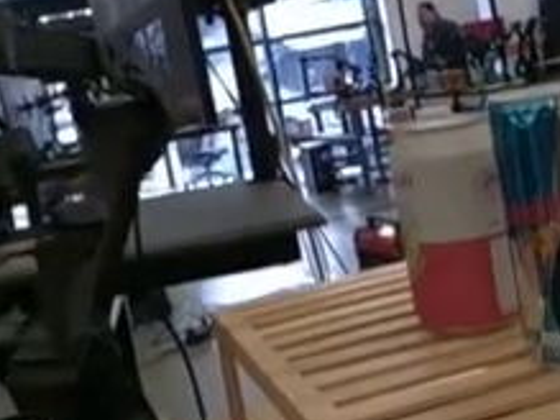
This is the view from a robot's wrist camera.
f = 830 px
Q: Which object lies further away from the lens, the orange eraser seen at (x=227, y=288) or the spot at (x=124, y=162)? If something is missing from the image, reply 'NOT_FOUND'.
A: NOT_FOUND
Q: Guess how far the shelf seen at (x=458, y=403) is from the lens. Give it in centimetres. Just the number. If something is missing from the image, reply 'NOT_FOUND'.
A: 41
